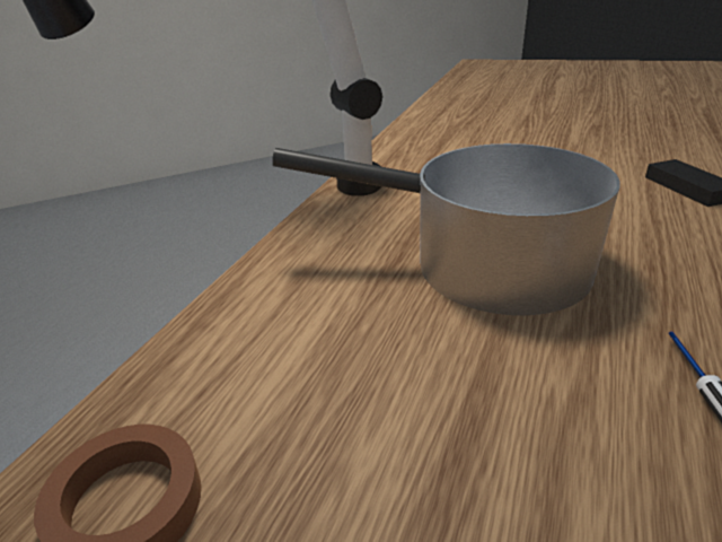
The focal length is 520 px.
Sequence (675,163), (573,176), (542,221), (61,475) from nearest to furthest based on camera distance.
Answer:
(61,475) < (542,221) < (573,176) < (675,163)

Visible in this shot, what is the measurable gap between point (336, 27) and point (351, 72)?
0.063 m

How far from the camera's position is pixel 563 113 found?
113.5 centimetres

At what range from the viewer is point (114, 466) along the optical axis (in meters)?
0.399

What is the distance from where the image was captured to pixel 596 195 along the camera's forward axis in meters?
0.599

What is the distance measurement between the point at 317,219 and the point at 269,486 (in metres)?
0.441

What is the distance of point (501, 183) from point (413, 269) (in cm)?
16.5

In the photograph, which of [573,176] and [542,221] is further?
[573,176]

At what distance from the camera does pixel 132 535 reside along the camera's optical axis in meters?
0.328

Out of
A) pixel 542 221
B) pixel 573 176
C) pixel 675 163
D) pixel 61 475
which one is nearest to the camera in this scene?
pixel 61 475

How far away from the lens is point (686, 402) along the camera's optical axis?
1.462 feet

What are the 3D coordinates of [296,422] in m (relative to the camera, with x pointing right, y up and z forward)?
(-0.055, -0.127, 0.436)

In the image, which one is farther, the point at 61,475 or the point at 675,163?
the point at 675,163

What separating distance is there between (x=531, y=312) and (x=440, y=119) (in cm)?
70.5

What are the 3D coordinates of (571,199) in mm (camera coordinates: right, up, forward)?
(248, 85, 638)

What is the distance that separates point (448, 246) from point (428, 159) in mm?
433

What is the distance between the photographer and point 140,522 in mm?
336

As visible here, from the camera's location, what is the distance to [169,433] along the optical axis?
1.308 ft

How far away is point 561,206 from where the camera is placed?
65.3cm

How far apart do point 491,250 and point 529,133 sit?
1.991 ft

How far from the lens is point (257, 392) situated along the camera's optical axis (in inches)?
18.38

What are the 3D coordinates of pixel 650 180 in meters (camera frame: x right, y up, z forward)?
(0.436, 0.138, 0.823)
